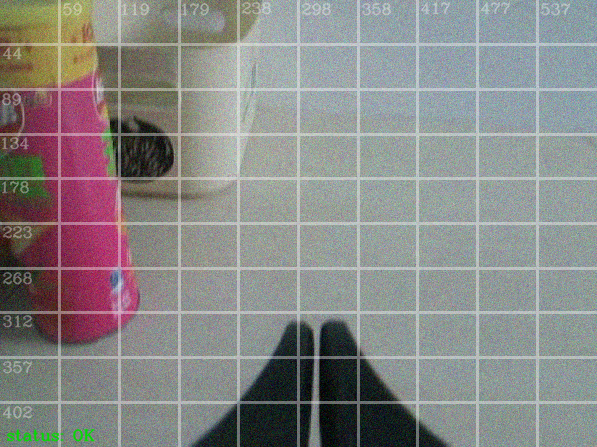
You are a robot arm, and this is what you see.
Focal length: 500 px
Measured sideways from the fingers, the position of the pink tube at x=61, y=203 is 14 cm to the left.
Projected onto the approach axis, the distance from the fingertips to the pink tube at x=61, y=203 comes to 15 cm.
